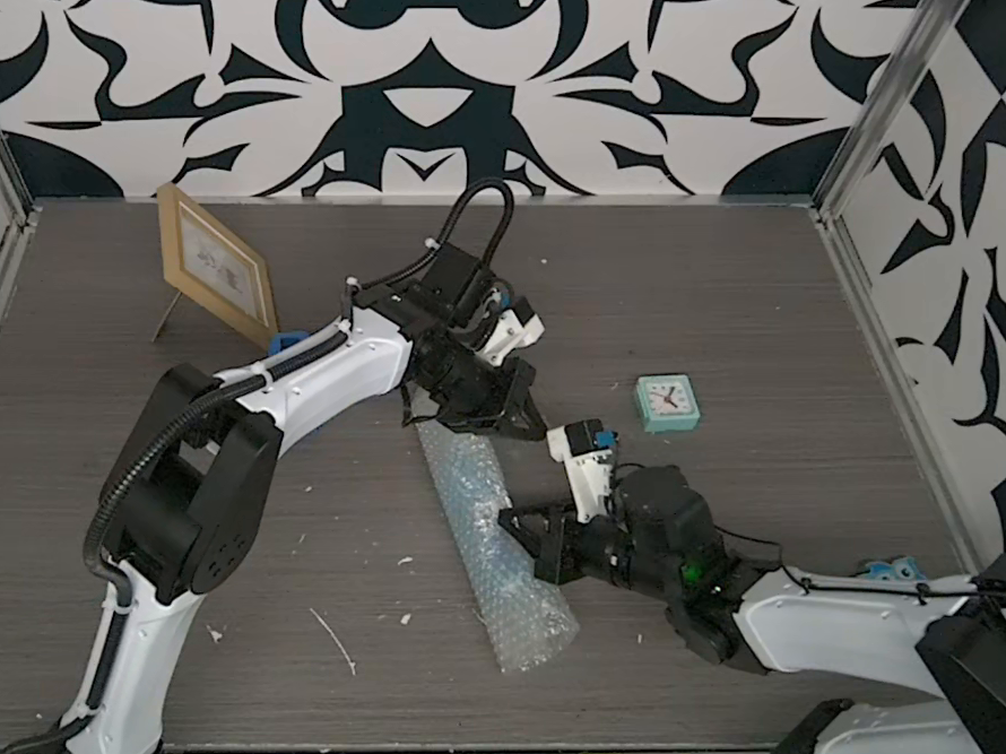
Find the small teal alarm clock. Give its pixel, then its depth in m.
(667, 403), 1.002 m
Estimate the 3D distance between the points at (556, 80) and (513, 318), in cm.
39.9
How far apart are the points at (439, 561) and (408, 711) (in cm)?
14.9
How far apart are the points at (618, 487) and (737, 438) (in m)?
0.366
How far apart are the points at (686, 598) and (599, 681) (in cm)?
18.0
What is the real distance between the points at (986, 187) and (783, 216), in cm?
30.3
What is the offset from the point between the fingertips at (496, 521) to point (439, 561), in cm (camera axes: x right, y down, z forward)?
-5.6, 5.0, 3.2
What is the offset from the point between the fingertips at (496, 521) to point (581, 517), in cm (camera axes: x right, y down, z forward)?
6.6, -2.7, -8.6
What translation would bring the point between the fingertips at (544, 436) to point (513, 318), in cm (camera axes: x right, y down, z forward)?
-3.4, -12.3, -1.7
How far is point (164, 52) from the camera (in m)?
1.086
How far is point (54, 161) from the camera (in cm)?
121.9
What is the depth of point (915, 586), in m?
0.522
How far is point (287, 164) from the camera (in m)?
1.206
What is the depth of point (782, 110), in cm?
115.8
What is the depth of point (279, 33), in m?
1.066
